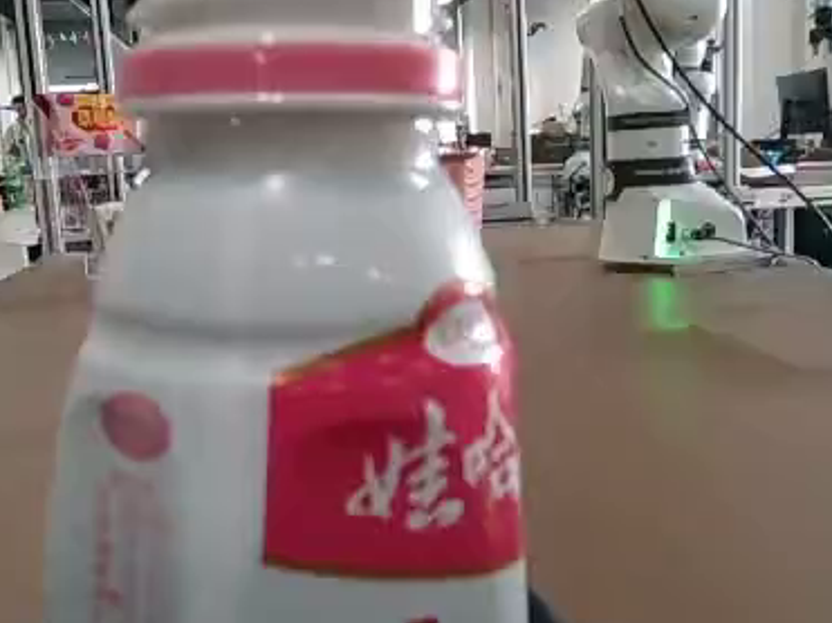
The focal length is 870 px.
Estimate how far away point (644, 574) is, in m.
0.357
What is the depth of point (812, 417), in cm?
53.7
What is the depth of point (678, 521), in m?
0.406
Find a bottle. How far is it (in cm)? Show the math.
Location: (288, 612)
Endpoints: (77, 374), (510, 374)
Apparent span = 510 − 77 = 433 px
Physical span ≈ 4.7 cm
Distance from the camera = focal length × physical span / apparent span = 870 × 4.7 / 433 = 9.4 cm
